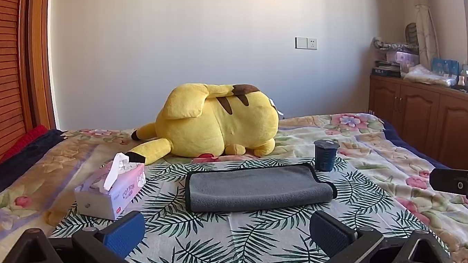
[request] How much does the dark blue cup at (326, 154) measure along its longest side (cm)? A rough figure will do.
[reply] 8 cm.
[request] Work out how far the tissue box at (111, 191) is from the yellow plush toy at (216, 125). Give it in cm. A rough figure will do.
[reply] approx 41 cm
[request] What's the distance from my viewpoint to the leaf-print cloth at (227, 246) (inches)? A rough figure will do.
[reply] Somewhere near 14 in.
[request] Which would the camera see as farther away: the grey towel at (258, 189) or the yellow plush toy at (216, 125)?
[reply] The yellow plush toy sits farther back.
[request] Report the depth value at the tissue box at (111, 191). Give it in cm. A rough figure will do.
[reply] The tissue box at (111, 191) sits about 41 cm away.
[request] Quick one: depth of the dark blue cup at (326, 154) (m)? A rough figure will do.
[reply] 0.60 m.
